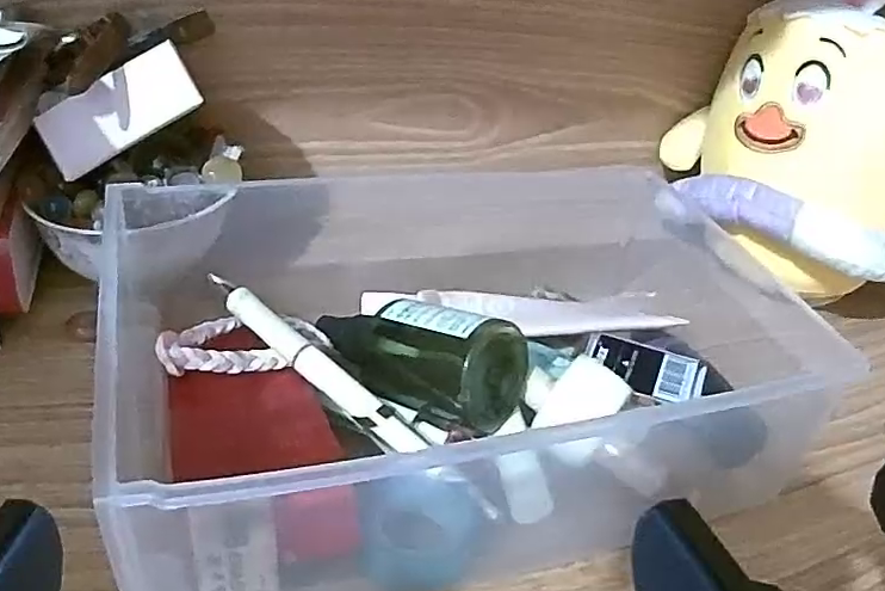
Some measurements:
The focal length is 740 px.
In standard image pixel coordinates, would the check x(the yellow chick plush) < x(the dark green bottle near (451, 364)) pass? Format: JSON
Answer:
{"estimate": "no"}
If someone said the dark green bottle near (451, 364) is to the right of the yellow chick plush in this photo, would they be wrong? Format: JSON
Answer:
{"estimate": "yes"}
